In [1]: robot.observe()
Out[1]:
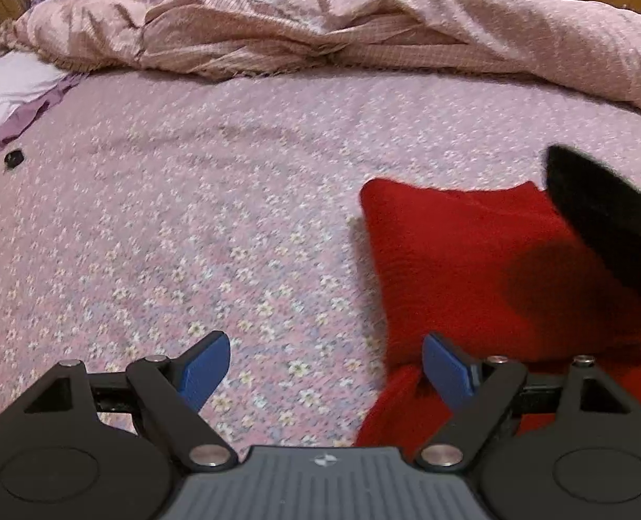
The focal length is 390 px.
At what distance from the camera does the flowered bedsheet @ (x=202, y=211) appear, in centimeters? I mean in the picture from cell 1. 32.2
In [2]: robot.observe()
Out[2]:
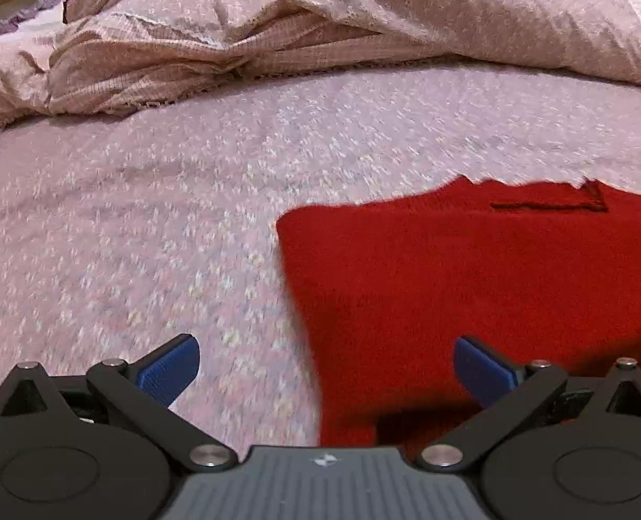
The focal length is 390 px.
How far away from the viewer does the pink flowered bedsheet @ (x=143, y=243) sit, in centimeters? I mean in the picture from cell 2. 29.2
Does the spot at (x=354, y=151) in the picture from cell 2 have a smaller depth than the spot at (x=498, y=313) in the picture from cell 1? no
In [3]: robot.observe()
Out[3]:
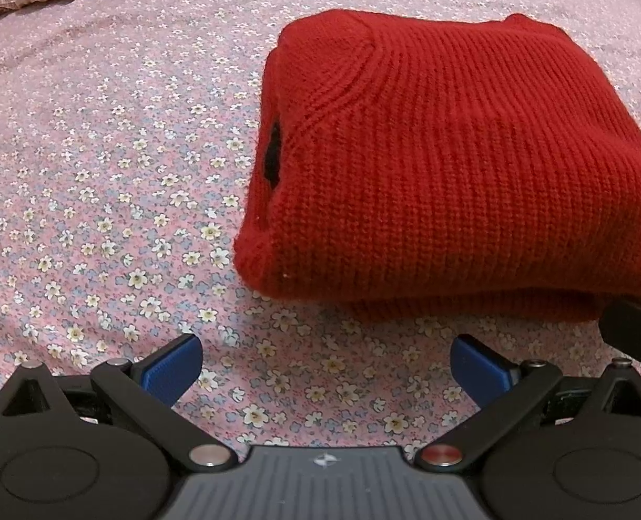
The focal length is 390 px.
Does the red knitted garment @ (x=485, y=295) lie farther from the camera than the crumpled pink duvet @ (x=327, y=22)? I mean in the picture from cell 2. no
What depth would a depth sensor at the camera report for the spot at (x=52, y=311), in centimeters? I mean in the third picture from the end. 24.3
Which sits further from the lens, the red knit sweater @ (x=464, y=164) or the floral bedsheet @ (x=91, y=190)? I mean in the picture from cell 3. floral bedsheet
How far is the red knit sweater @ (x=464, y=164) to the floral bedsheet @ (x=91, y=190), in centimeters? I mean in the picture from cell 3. 22.4
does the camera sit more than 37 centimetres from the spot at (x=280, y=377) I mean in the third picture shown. no
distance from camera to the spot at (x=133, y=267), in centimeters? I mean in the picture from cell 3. 20.0
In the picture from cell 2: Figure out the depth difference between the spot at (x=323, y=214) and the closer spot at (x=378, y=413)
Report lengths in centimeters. 9.0
